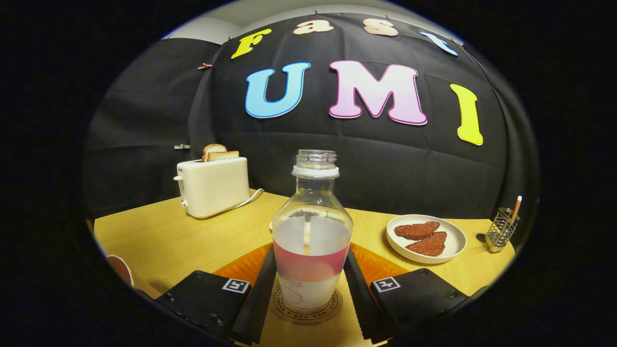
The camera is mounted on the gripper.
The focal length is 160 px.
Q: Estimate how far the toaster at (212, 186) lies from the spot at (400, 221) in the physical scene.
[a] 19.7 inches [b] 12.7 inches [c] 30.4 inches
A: a
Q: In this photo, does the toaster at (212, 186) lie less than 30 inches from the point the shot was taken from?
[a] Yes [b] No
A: a
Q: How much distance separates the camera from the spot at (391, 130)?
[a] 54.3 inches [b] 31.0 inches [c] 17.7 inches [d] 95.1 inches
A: c
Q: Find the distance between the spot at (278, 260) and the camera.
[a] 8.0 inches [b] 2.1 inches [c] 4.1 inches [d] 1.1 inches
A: c
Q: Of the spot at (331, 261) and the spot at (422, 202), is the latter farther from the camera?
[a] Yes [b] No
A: a
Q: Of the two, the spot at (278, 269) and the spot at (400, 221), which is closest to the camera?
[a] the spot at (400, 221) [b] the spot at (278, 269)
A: b
